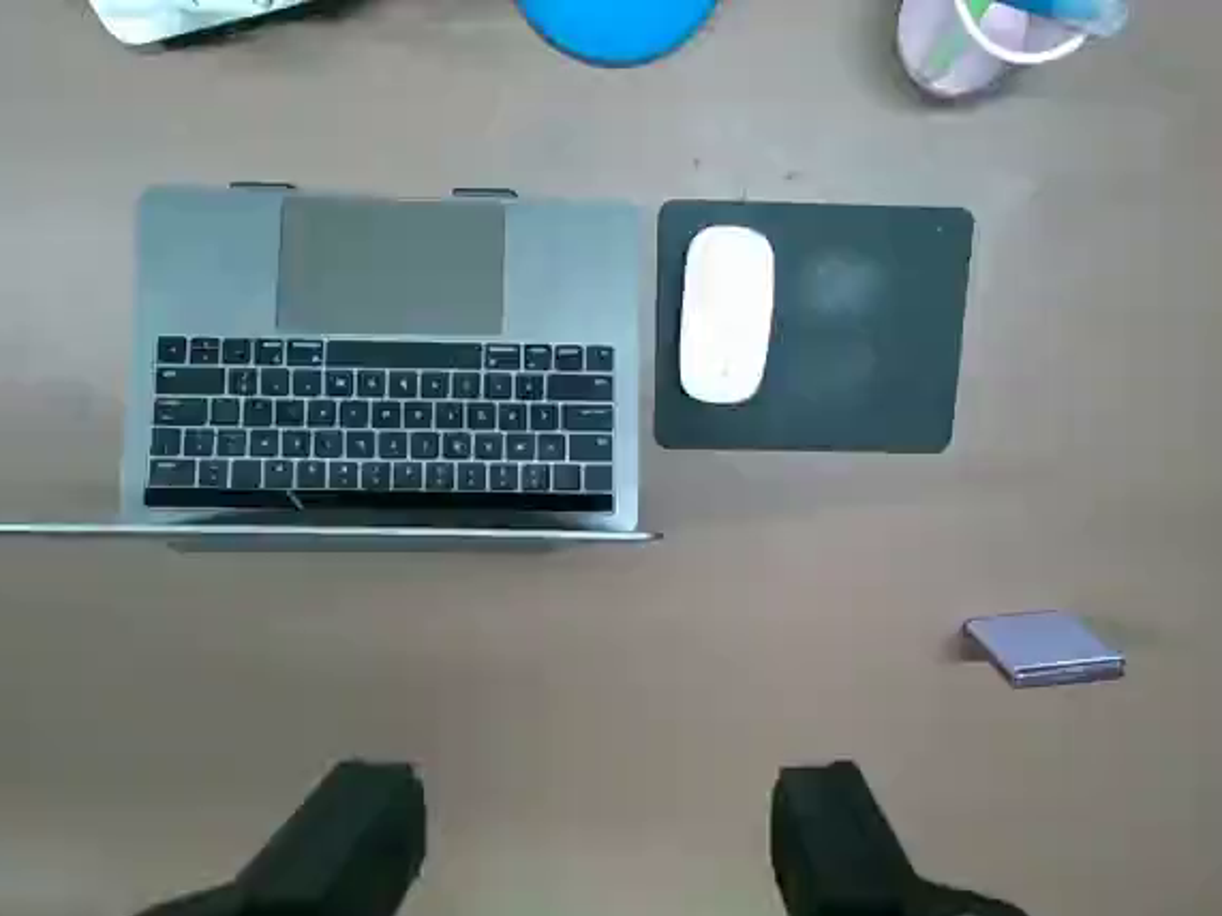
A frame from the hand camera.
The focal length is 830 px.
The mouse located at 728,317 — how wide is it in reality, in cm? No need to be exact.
Approx. 6 cm
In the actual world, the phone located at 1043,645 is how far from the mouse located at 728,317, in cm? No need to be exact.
Approx. 31 cm
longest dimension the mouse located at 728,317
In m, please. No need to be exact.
Approx. 0.11 m
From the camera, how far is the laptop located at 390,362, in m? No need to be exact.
Approx. 0.50 m
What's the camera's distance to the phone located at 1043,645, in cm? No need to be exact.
Approx. 56 cm
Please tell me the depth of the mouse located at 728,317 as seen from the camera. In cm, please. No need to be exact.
Approx. 53 cm
